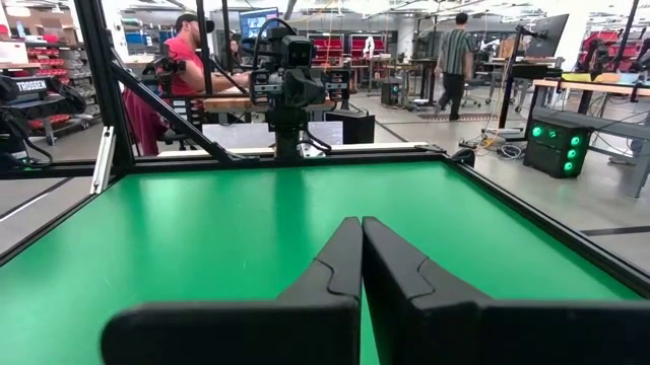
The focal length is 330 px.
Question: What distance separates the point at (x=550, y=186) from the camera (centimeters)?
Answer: 291.5 cm

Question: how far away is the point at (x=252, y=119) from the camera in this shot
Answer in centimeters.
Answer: 222.3 cm

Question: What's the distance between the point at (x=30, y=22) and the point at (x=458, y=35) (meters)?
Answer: 5.605 m

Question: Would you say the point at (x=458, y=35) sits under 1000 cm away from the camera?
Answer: yes

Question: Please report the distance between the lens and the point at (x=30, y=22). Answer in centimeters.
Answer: 411.5 cm

